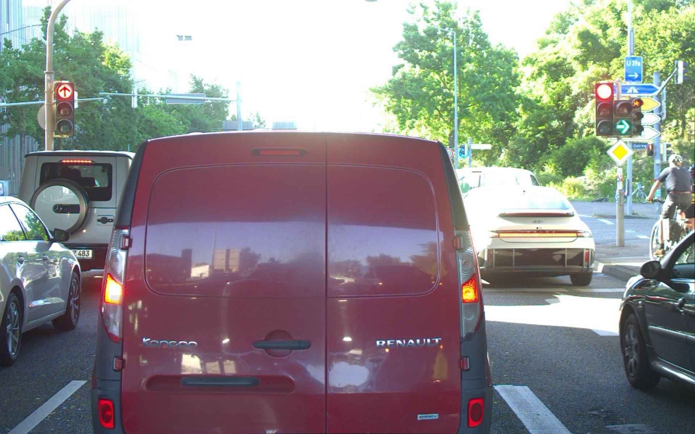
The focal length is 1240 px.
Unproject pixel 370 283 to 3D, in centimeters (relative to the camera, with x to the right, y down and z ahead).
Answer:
(10, 29, 506)

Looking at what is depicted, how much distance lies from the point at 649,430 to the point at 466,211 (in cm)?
339

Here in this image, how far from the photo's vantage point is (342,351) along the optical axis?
5065 mm

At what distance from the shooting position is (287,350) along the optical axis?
5089 mm

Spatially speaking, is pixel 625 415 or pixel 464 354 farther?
pixel 625 415

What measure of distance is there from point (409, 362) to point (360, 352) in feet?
0.67

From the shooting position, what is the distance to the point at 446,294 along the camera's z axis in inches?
203

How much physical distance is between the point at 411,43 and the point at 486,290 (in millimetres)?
71631

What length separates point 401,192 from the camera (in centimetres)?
515

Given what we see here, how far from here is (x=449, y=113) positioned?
7686cm

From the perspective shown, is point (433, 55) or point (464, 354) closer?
point (464, 354)

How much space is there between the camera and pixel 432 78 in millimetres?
73217

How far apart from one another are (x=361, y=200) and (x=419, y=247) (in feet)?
1.02

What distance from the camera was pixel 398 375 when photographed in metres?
5.08

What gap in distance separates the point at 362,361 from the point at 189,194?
99 centimetres

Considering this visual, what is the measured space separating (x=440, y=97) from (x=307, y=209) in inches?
2724

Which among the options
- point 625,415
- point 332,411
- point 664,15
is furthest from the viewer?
point 664,15

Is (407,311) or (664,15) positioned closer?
(407,311)

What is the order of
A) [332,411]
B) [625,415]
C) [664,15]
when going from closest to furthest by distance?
[332,411] → [625,415] → [664,15]

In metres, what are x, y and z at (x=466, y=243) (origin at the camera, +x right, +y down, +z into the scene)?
(0.51, 0.13, 5.18)

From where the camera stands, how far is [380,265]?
5081mm

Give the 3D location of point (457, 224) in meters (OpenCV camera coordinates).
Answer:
(0.47, 0.05, 5.17)

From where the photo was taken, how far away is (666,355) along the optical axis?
8.90 metres
